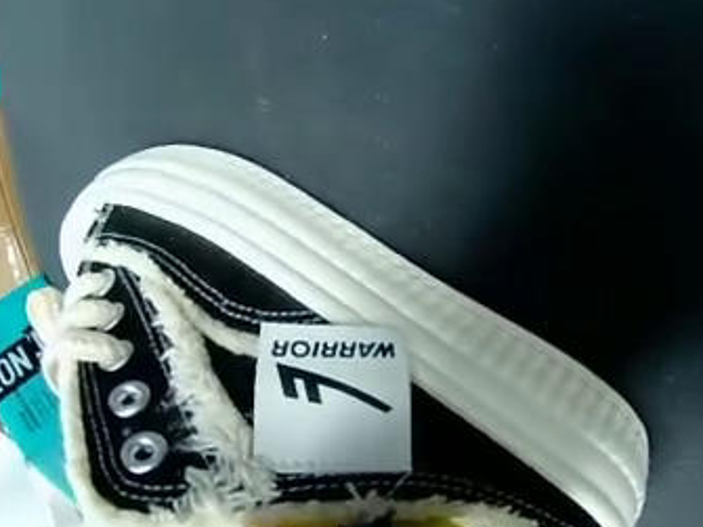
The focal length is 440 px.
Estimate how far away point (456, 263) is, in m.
0.118
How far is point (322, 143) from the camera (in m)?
0.121
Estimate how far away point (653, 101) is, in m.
0.066
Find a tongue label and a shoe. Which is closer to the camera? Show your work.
Tongue label: pixel (332, 383), depth ≈ 10.0 cm
Shoe: pixel (192, 246), depth ≈ 12.6 cm
Compare the depths: 10.0 < 12.6
Answer: tongue label
